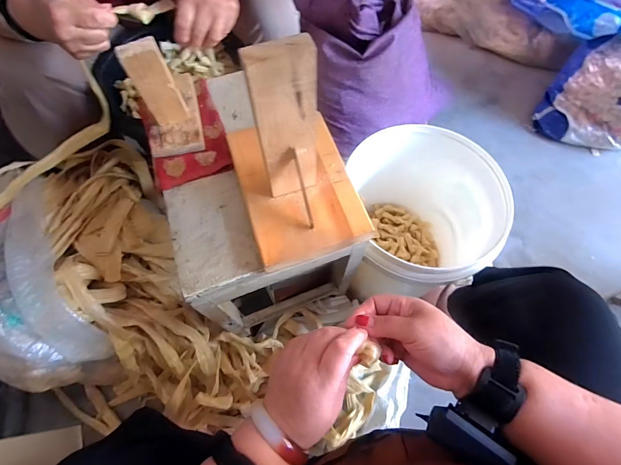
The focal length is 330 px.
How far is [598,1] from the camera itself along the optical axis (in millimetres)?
954

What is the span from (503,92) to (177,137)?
4.172 feet

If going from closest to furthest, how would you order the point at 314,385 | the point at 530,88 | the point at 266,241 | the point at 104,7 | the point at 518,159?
the point at 314,385 < the point at 266,241 < the point at 104,7 < the point at 518,159 < the point at 530,88

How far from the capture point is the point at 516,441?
0.955 feet

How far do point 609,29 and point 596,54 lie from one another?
0.065 meters

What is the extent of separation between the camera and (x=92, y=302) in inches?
19.31

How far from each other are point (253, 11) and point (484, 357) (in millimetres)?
696

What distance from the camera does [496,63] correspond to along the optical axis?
1.200 metres

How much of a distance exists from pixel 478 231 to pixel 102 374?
0.821 metres

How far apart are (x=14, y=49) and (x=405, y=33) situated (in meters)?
0.792

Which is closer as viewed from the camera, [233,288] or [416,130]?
[233,288]

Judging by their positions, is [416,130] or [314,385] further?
[416,130]

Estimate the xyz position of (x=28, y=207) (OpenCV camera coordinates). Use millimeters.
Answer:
(-490, -43, 578)

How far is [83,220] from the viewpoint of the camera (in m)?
0.617

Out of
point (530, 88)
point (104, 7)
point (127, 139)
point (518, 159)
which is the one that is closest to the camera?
point (104, 7)

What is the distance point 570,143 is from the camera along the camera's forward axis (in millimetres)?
1024

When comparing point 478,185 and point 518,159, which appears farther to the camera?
point 518,159

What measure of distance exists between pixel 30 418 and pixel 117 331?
0.440 m

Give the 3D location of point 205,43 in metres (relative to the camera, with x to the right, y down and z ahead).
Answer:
(-0.159, -0.287, 0.506)

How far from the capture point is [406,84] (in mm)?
902

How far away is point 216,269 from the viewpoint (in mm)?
408

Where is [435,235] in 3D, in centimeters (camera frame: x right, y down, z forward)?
(31.0, 0.8, 82.4)

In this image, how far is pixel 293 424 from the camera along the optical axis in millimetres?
299
